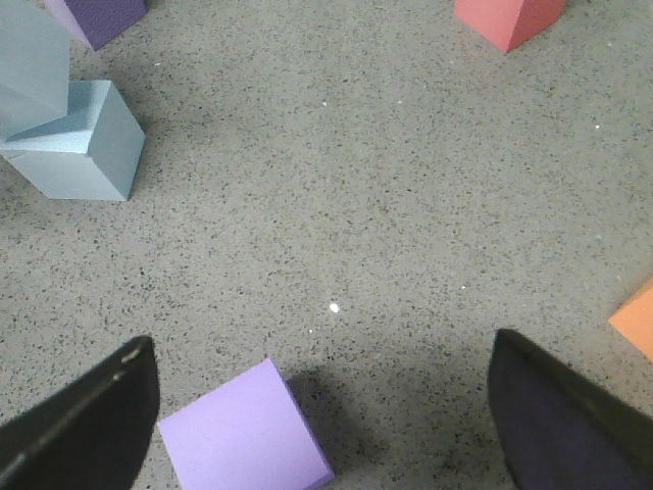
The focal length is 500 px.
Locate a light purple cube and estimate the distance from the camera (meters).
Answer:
(244, 429), 0.235 meters

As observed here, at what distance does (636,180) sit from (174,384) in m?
0.33

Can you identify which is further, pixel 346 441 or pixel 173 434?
pixel 346 441

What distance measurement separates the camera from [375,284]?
0.33 m

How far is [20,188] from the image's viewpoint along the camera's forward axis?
14.93 inches

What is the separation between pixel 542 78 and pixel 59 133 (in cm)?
35.1

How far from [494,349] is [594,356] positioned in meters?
0.23

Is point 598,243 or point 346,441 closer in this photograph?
point 346,441

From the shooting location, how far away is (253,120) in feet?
1.30

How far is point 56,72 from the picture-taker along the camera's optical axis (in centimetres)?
29.1

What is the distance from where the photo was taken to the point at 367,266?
0.33m

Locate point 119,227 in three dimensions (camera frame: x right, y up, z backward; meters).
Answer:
(-0.144, 0.004, -0.359)

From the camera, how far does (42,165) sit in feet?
1.09

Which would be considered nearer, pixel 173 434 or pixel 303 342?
pixel 173 434

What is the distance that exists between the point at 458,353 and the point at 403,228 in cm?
9.0

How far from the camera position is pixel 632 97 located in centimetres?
38.2

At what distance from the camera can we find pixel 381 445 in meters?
0.28

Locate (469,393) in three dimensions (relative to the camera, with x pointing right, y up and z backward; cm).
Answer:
(8.5, -9.3, -29.3)
